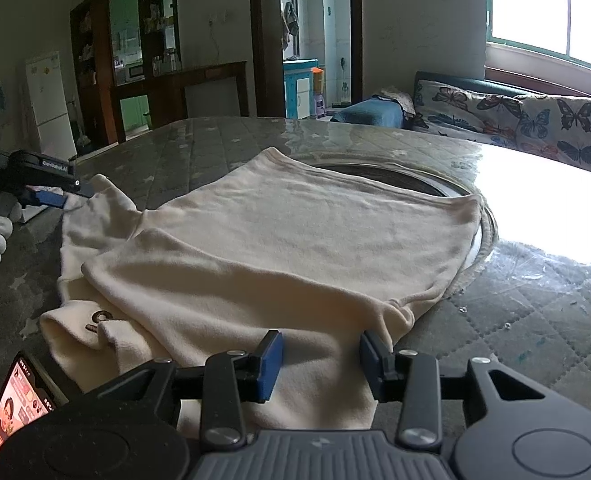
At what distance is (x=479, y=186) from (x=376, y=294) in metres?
0.246

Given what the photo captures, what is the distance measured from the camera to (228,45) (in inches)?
91.17

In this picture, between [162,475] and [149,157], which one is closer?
[162,475]

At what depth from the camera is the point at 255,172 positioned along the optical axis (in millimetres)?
408

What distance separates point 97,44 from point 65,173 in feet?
14.558

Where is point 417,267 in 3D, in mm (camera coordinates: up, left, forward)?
(-20, -90, 238)

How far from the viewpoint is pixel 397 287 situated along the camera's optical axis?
219 mm

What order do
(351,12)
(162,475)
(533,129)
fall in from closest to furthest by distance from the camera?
(162,475) → (533,129) → (351,12)

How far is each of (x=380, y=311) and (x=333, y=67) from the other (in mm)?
4565

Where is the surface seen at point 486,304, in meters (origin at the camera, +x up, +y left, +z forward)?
(-0.042, -0.128, 0.197)

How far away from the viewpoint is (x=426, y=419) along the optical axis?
57 millimetres

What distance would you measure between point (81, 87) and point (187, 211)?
15.854 feet

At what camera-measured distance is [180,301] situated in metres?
0.208

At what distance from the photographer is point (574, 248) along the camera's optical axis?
24.3cm

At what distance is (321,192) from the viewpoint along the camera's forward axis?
1.176 feet

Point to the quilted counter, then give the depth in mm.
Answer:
(568, 306), 183 mm

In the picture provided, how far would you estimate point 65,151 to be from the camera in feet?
11.072

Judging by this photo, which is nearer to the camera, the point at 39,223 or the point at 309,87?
the point at 39,223
